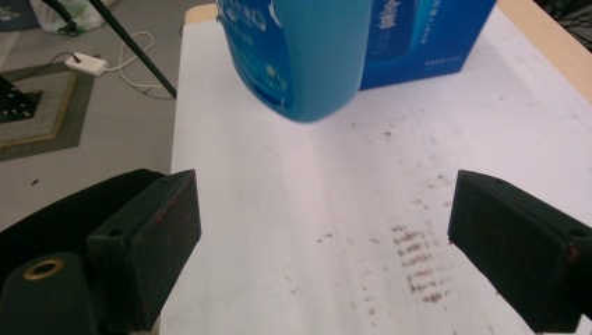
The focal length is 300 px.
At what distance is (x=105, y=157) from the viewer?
1198 mm

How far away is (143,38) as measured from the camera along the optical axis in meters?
1.62

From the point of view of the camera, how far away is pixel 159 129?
4.114 feet

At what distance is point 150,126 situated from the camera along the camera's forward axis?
4.160 feet

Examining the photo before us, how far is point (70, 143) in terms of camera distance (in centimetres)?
124.8

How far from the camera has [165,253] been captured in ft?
0.24

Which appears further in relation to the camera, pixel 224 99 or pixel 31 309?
pixel 224 99

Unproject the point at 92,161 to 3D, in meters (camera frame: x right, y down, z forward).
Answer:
(-0.801, -0.023, 1.191)

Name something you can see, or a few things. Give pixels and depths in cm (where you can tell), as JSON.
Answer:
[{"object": "carton", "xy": [426, 35], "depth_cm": 34.3}, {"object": "bottle", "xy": [307, 63]}]

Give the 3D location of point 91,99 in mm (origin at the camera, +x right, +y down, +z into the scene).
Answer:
(-935, -309, 1380)

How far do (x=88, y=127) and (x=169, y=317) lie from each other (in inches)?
51.83

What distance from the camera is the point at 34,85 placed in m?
1.46

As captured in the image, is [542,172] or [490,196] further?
[542,172]

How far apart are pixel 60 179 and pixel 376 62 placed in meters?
1.29

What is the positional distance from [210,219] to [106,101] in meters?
1.35

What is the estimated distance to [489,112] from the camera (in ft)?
1.20

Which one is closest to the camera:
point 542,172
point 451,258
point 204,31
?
point 451,258

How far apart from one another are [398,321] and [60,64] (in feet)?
6.36
